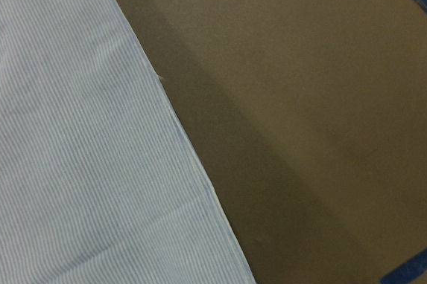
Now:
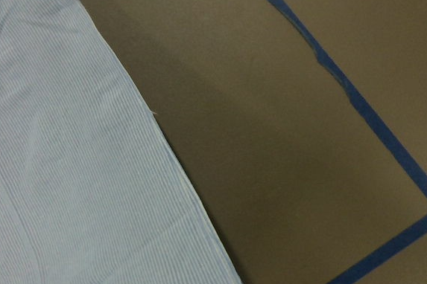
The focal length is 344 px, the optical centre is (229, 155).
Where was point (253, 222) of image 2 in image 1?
[311, 181]
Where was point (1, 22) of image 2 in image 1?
out of view
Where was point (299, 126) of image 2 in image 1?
[371, 62]
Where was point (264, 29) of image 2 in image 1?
out of view
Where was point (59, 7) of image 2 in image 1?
out of view
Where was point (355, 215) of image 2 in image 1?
out of view
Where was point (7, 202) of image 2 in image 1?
out of view
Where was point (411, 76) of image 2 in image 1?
out of view
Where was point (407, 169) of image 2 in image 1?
out of view
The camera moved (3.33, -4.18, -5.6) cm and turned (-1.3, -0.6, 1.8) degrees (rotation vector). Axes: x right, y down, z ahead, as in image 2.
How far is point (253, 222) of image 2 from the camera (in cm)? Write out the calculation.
In image 1: (311, 181)
Lens distortion: small
Corrected for the turn = (311, 181) rotated by (1.3, 0.6, -1.8) degrees = (315, 171)
Parallax in x = 315 - 253 = 62 px
Pixels from centre = 315 - 229 = 86 px
Depth = (focal length * move right - pixels from centre * move ahead) / parallax = (344 * 3.33 - 86 * (-5.6)) / 62 = (1145.52 - (-481.6)) / 62 = 1627.12 / 62 = 26.2 cm
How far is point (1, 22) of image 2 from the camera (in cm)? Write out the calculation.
In image 1: out of view, so can't triangulate
Depth by eye ≈ 31.3 cm
